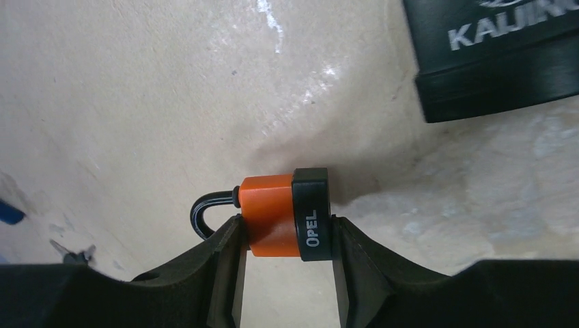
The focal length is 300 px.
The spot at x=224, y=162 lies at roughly 7.3 inches from the camera.
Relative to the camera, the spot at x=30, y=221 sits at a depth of 14.5 inches.
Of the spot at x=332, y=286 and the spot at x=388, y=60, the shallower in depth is the spot at x=388, y=60.
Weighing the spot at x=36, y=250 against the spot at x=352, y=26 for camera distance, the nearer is the spot at x=352, y=26.
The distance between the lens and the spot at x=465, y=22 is 3.3 inches.
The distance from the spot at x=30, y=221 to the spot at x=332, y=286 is 15.6 inches.
